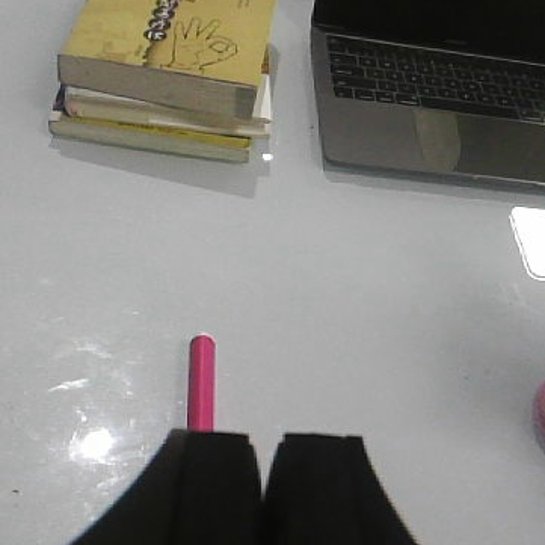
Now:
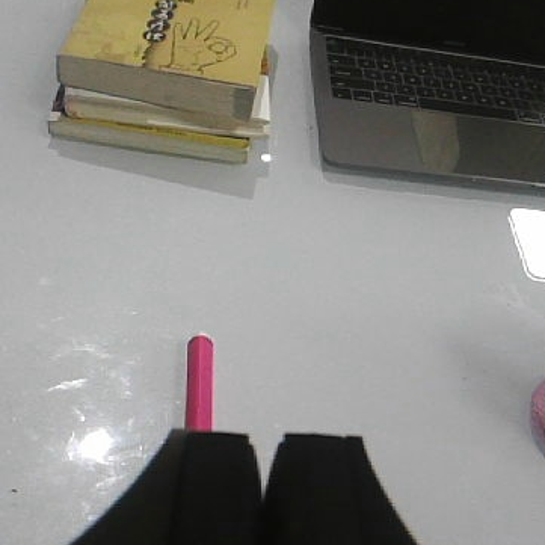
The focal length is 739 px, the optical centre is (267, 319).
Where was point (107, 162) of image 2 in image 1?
[108, 161]
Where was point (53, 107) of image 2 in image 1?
[54, 107]
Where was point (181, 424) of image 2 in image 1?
[183, 425]
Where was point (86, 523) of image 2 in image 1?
[87, 523]
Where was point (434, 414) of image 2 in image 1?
[436, 414]
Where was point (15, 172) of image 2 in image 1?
[16, 172]
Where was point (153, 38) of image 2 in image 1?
[154, 37]
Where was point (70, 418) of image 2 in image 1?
[71, 419]
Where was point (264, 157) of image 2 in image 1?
[266, 156]
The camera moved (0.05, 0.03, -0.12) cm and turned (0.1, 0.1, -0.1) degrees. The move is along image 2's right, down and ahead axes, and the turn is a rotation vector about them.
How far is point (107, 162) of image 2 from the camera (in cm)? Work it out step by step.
Match in image 1: (108, 161)
Lens distortion: small
Without the rotation = (108, 161) rotated by (-0.1, -0.1, 0.1) degrees = (107, 162)
Shift in x = 107 - 107 = 0 px, too small to triangulate
Estimated depth ≈ 56.3 cm
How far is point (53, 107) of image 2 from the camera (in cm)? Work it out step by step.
Match in image 1: (54, 107)
Lens distortion: small
Without the rotation = (54, 107) rotated by (-0.1, -0.1, 0.1) degrees = (53, 108)
Shift in y = 108 - 107 = 1 px, too small to triangulate
Estimated depth ≈ 56.8 cm
